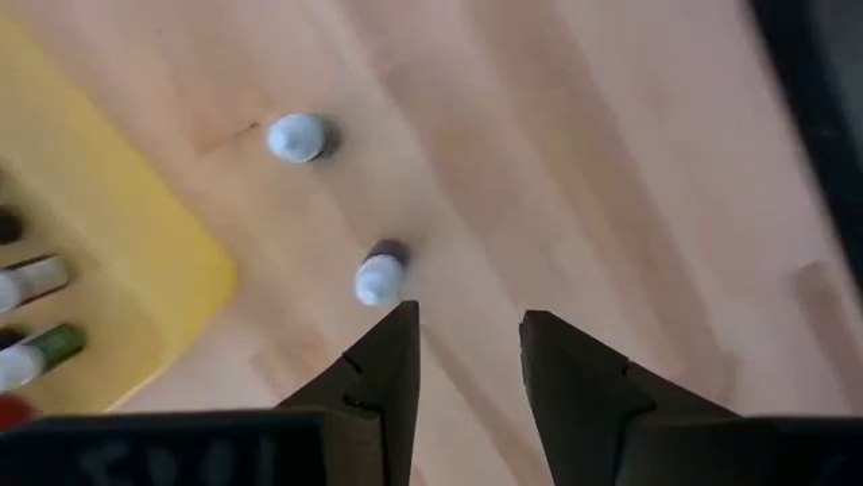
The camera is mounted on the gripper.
Prompt: If you're looking at the white cap near (x=375, y=285) in the image and want to look at the bottle near (x=34, y=277) next, which way do you shift your gaze, right or left?
Response: left

Prompt: If motion from the white cap near (x=375, y=285)'s position to the bottle near (x=34, y=277)'s position continued one more equal step, would it end up to the left or right of the bottle near (x=34, y=277)?
Response: left

